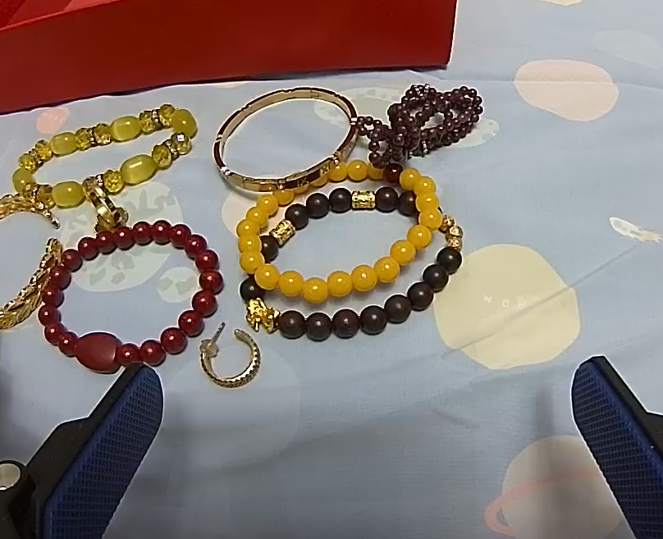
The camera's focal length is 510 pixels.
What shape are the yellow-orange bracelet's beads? Round, like small balls
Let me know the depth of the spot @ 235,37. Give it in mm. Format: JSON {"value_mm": 194}
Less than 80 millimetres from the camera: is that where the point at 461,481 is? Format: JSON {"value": false}
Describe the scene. Several beaded bracelets, a gold-coloured bangle and some gold-coloured earrings lie on a light blue cloth printed with planets. Part of a red box is visible behind them. Two dark blue gripper fingers reach in from the bottom corners.
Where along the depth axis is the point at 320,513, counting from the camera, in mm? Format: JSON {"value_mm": 122}
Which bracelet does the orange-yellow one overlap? The dark brown beaded one
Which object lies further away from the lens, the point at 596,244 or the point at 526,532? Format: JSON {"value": "point at 596,244"}
